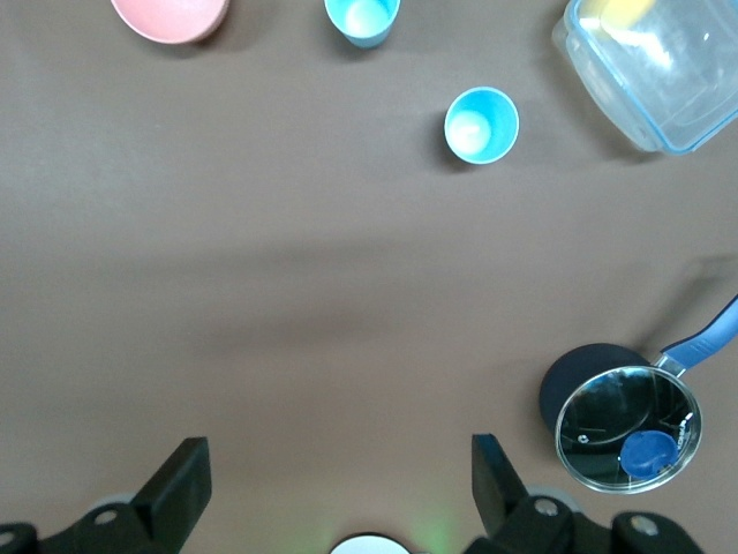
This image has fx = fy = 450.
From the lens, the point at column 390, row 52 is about 53.4 cm away.
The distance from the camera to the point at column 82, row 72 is 55.5 cm.
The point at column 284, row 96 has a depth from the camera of 55.0 cm.
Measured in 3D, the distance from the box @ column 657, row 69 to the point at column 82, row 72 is 69.1 cm.
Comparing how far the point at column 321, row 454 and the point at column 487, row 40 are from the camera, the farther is the point at column 321, row 454.
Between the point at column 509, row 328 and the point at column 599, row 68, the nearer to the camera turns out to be the point at column 599, row 68.
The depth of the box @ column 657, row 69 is 50.2 cm.
